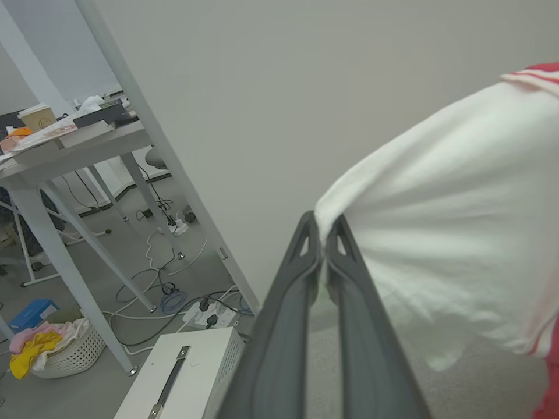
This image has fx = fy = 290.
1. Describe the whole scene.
A gripper holds up white and red fabric in front of a large plain pale panel. To the left, a cluttered table stands on a grey floor, with a basket of colourful cloths beneath it. Cables and a power strip lie on the floor near a white box-like case with a dark handle.
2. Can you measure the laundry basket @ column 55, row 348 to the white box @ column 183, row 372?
Approximately 0.600 meters.
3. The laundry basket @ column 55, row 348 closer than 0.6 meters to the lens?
No.
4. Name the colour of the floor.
Grey
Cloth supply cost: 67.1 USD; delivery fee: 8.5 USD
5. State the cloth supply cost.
67.1 USD
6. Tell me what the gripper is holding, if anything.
The gripper is pinching a piece of white fabric with some red on it.
